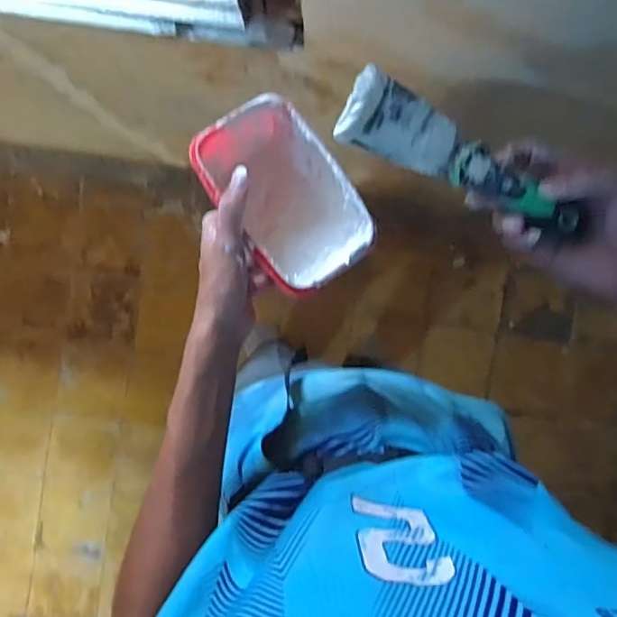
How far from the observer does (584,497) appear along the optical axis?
1.636 meters

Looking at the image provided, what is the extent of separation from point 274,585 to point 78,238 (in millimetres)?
1486

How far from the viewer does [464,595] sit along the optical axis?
28.2 centimetres

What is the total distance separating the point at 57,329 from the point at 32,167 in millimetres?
481

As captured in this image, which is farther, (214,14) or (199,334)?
(214,14)

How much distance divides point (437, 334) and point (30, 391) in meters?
1.216

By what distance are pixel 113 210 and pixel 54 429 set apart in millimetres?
675

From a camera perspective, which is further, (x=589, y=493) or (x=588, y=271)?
(x=589, y=493)

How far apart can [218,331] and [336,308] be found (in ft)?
3.709

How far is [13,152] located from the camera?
1.570m

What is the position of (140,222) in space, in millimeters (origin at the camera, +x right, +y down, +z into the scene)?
(-487, -250, 1556)

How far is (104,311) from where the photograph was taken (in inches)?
62.51

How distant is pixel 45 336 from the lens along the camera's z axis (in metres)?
1.590

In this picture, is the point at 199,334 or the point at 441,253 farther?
the point at 441,253

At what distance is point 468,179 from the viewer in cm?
37.8

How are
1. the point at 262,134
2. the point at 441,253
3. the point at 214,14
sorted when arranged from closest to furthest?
the point at 262,134, the point at 214,14, the point at 441,253

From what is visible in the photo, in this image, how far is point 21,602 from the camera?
1.644 meters

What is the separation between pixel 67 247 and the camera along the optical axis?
1579 millimetres

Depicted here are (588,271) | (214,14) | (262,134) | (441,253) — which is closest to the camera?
(588,271)

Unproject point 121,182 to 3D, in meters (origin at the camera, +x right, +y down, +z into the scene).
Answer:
(-0.533, -0.359, 1.531)

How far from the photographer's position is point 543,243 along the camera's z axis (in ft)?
1.379

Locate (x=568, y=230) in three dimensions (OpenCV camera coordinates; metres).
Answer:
(0.194, -0.058, 0.400)

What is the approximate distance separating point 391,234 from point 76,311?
95.5cm
